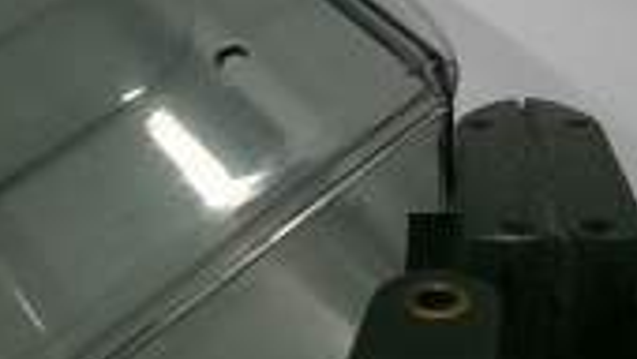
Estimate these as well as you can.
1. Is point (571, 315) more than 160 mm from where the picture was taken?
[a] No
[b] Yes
a
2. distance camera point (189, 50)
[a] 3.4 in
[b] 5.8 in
b
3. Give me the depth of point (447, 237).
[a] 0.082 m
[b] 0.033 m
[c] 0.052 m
a
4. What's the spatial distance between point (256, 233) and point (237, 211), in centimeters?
0.6 cm.
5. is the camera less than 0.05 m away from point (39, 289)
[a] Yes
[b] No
b
